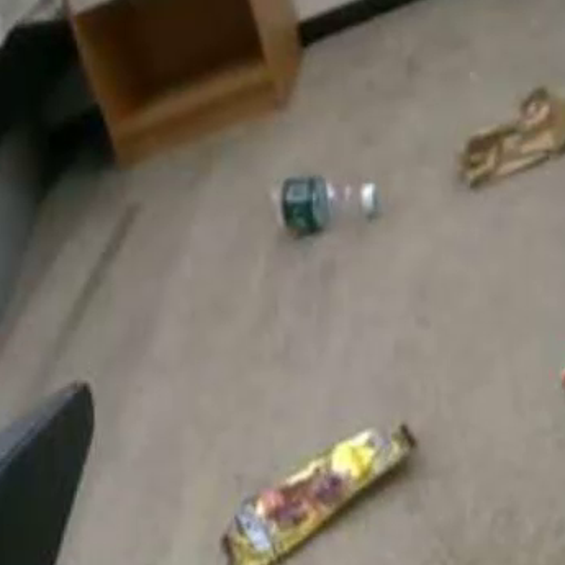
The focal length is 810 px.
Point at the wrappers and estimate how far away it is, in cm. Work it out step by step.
Location: (315, 505)
Endpoints: (294, 473), (329, 522)
Size in pixels = √((329 − 294)² + (522 − 473)²) = 60 px
Real size ≈ 6.3 cm
Depth = focal length × real size / size in pixels = 810 × 6.3 / 60 = 85.0 cm
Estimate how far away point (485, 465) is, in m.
0.777
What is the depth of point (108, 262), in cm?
146.8
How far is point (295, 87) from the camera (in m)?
1.810
